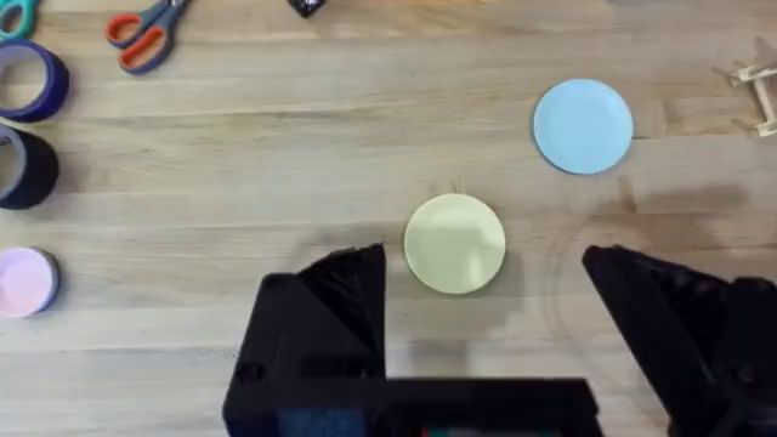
- Quick check: width of the pale cream-yellow plate at column 455, row 244, in centimetres? Number only.
= 11.8
- What's the actual width across the light blue plate at column 583, row 125, in centimetres? Number only.
= 11.7
- what is distance between the pale cream-yellow plate at column 455, row 244 and the light blue plate at column 583, row 125
Answer in centimetres. Number only.
= 20.6
